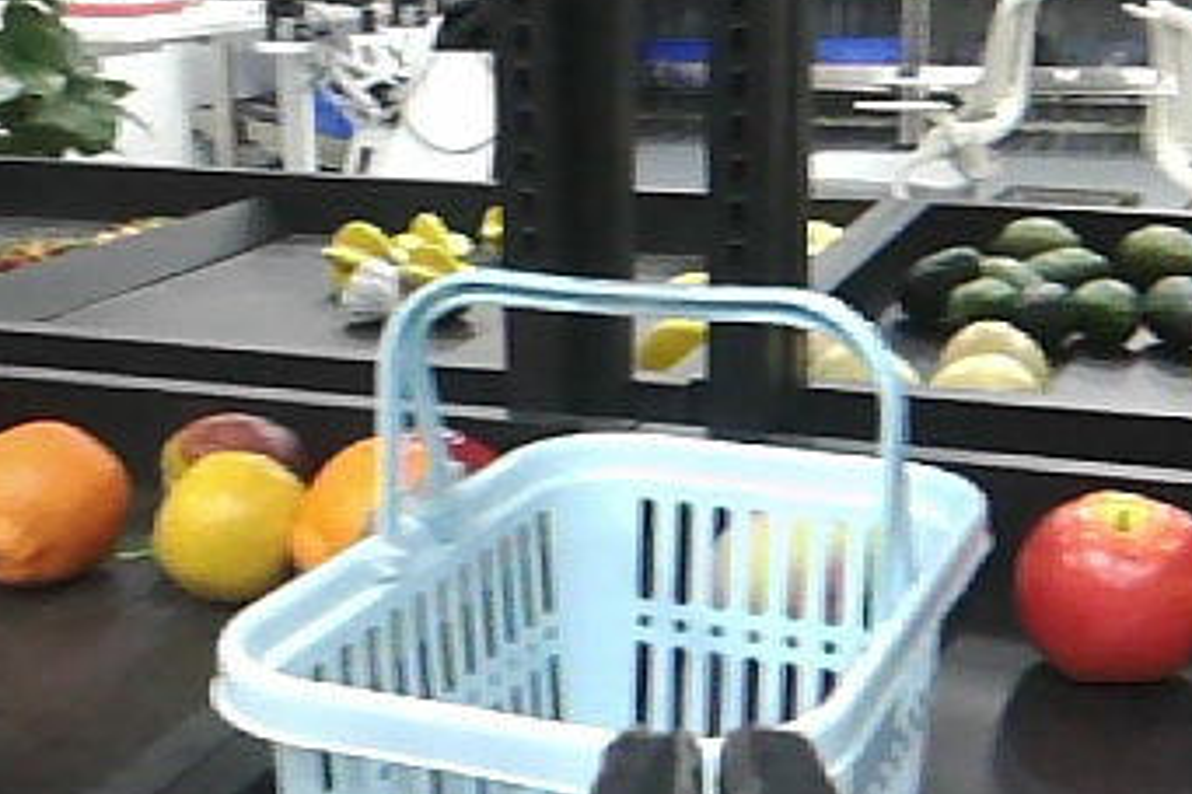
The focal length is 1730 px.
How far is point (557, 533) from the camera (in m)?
0.73
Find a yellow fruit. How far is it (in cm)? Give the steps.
Location: (228, 512)
Edge pixels: (210, 600), (241, 453)
Apparent size = sqrt((241 - 210)^2 + (600 - 453)^2) = 150 px
True size: about 8.1 cm
Depth = focal length * true size / apparent size = 1730 * 8.1 / 150 = 93.4 cm
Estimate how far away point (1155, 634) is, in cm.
82.1
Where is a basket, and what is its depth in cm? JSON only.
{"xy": [578, 592], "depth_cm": 73.7}
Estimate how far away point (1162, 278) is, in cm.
165.0
